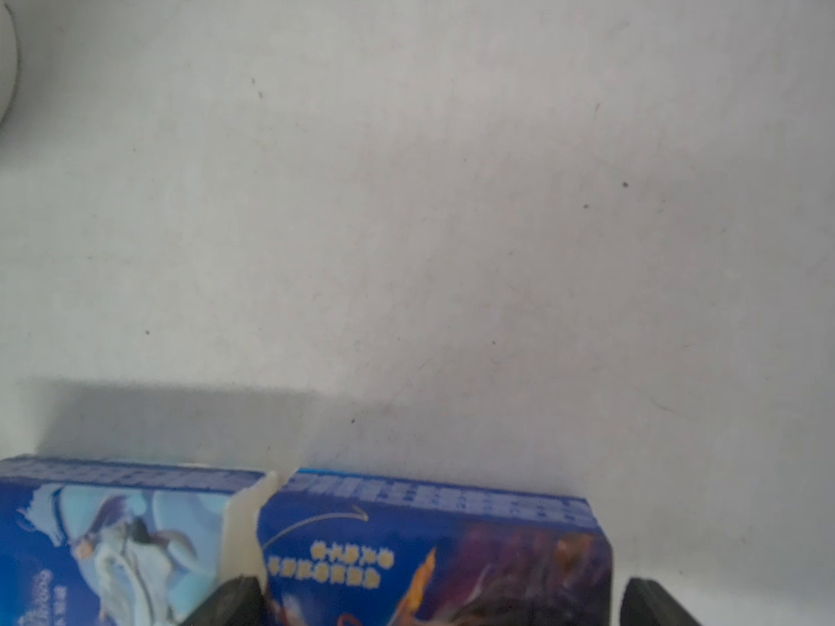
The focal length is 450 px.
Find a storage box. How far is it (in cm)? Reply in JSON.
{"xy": [438, 597], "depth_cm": 8.9}
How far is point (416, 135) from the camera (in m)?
0.110
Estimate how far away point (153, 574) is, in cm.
9.3
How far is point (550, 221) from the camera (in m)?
0.108
